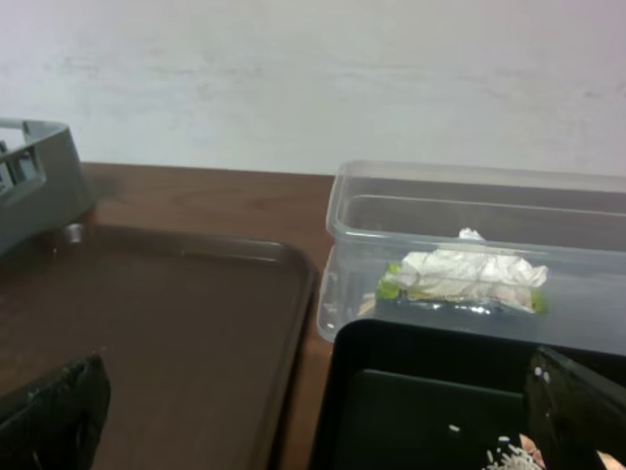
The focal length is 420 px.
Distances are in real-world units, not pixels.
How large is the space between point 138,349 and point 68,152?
285 millimetres

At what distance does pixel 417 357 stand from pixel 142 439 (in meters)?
0.187

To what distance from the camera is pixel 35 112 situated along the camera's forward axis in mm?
623

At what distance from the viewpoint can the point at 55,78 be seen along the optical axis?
1.947ft

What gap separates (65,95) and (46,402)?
65.5cm

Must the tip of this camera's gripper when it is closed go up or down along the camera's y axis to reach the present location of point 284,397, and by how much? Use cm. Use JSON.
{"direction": "down", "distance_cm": 7.4}

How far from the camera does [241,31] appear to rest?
1.758 ft

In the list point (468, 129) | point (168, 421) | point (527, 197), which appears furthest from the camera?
point (468, 129)

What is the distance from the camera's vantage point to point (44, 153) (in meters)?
0.448

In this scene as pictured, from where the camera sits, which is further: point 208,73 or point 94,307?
point 208,73

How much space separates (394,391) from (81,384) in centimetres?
24.5

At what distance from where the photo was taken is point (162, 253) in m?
0.432

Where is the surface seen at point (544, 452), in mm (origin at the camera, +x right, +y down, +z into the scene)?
(48, 45, 87)

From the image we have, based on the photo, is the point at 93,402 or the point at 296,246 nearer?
the point at 93,402

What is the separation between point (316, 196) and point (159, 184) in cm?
21.8

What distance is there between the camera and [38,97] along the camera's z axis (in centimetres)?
61.0

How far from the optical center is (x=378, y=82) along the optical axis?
0.548 metres

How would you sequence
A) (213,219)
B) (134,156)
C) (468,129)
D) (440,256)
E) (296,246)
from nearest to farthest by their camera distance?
(440,256) < (296,246) < (213,219) < (468,129) < (134,156)

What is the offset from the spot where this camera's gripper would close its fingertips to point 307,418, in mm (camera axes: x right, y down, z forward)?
(-2, 84, 179)

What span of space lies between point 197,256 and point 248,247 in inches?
2.07

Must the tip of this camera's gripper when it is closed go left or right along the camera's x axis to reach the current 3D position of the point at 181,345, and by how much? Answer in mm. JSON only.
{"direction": "left", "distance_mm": 99}

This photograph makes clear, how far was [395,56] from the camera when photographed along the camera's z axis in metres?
0.531

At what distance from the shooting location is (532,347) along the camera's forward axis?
0.904 feet

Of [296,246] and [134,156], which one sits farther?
[134,156]

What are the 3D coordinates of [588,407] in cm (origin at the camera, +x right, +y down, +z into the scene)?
(4.8, 3.0, 7.3)

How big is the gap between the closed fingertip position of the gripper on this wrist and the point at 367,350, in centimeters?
21.9

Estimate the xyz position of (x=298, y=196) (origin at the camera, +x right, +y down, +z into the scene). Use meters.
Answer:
(-0.020, -0.051, 0.556)
